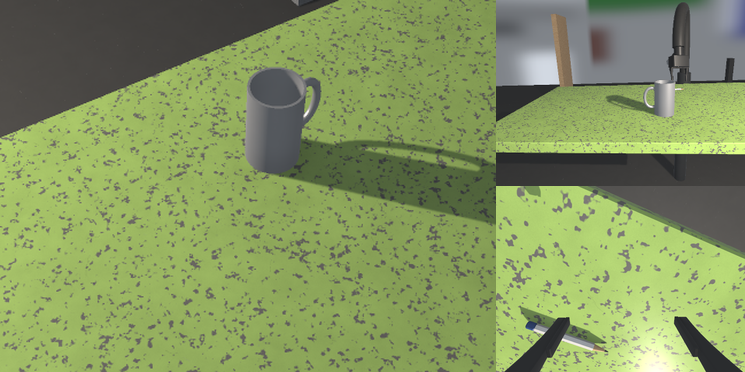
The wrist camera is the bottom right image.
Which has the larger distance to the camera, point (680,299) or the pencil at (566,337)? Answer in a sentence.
Between point (680,299) and the pencil at (566,337), the more distant from the lens is the pencil at (566,337).
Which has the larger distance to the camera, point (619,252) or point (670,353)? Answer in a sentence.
Between point (619,252) and point (670,353), the more distant from the lens is point (670,353).
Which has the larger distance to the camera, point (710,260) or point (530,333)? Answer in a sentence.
Between point (710,260) and point (530,333), the more distant from the lens is point (530,333).
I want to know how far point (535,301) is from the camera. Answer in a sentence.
The camera is separated from point (535,301) by 14.6cm.
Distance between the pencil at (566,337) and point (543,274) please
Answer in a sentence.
The actual distance between the pencil at (566,337) and point (543,274) is close to 7.1cm.
